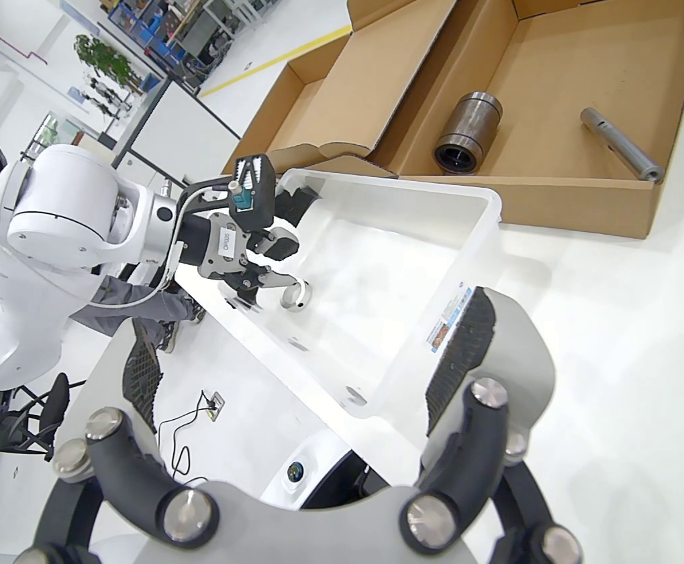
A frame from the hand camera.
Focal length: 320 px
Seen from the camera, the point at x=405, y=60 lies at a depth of 42.6cm.
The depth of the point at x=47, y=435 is 167.8cm.
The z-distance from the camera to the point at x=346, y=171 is 38.2cm.
